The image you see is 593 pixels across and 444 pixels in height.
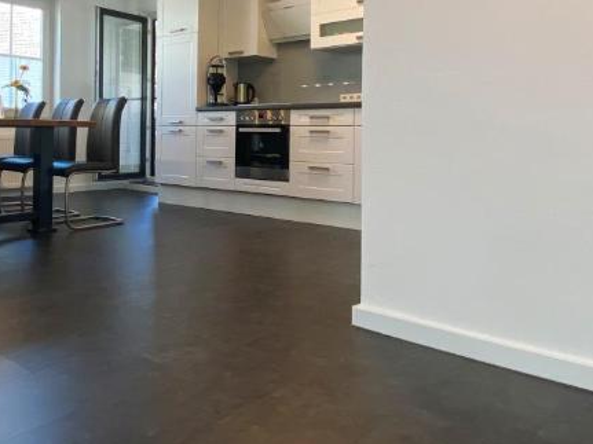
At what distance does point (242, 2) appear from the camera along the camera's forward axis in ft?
18.8

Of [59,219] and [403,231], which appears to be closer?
[403,231]

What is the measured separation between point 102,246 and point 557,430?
276 cm

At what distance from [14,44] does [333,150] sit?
3.97 meters

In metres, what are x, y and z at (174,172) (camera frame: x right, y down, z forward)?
(-1.22, -0.52, 5.85)

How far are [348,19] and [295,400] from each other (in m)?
3.82

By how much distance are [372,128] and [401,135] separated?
123mm

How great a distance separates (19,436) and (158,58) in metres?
4.99

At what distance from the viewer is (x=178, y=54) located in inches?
227

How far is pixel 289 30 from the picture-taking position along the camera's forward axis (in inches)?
221

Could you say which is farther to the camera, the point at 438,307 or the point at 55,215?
the point at 55,215

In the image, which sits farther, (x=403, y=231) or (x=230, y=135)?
(x=230, y=135)

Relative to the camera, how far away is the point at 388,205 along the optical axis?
224cm

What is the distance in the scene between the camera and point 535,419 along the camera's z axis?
1721 millimetres

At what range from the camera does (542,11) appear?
1849 millimetres

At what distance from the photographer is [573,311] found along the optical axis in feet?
6.34

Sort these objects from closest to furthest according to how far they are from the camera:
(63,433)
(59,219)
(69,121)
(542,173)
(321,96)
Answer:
(63,433) → (542,173) → (69,121) → (59,219) → (321,96)

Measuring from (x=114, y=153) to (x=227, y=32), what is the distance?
219 cm

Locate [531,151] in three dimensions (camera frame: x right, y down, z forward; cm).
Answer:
(72, -24, 193)

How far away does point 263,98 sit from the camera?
606cm

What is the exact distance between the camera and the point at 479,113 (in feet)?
6.57

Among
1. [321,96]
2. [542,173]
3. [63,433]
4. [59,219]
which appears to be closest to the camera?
[63,433]

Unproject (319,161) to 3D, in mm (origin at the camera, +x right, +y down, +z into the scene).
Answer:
(162, -505, 4714)
